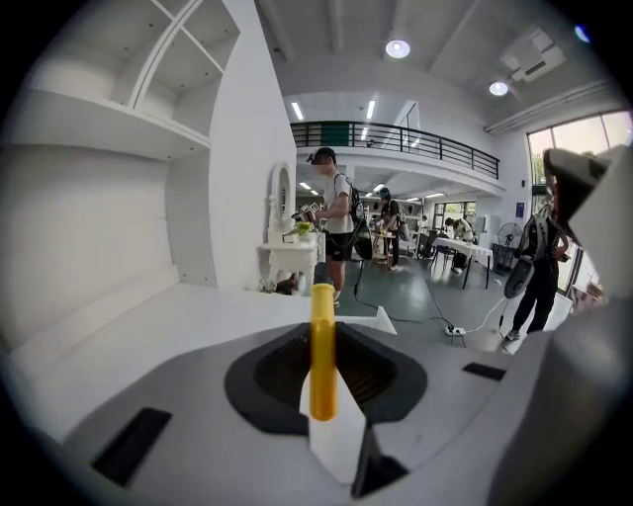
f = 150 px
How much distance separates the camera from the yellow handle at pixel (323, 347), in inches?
4 in.
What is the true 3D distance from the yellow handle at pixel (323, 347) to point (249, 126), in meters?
1.32 m.
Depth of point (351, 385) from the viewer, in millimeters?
83 mm.
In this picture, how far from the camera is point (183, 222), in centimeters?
44 cm.
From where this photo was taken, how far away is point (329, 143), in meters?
3.44 m.
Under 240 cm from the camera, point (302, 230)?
Yes.
